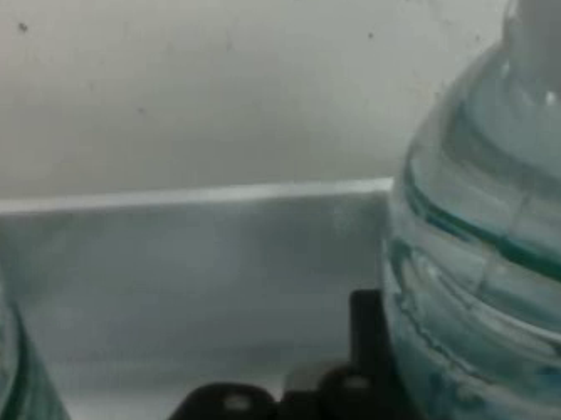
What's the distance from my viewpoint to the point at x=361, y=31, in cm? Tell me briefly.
Around 33 centimeters.
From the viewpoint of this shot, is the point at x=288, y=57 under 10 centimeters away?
no
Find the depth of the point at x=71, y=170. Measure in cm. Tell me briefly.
Around 30 centimeters.
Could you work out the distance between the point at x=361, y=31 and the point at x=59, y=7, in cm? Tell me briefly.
About 10 centimeters.
